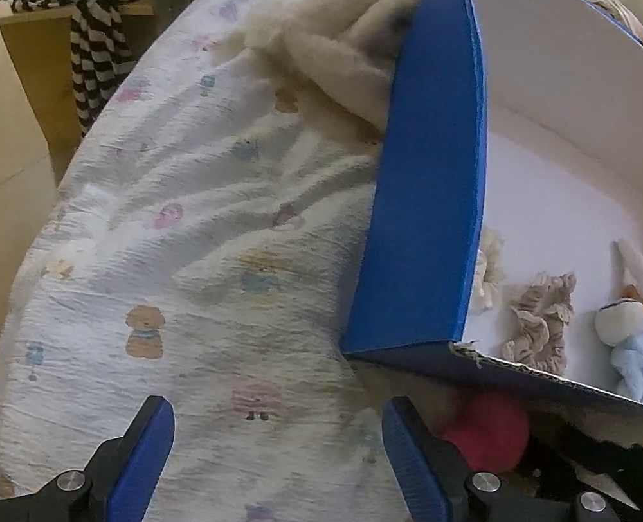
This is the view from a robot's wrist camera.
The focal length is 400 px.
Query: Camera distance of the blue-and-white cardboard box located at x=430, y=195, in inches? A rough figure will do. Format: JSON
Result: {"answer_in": 6}
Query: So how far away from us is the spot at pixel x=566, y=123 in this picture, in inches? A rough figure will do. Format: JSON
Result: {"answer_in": 11}
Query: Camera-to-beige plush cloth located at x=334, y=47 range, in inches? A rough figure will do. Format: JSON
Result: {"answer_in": 10}
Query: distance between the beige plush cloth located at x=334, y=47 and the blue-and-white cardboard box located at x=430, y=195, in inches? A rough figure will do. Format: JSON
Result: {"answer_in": 7}
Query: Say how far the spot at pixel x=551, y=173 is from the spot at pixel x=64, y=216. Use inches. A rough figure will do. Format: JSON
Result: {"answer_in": 14}
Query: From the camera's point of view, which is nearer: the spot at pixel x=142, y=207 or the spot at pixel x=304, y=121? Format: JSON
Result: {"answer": "spot at pixel x=142, y=207"}
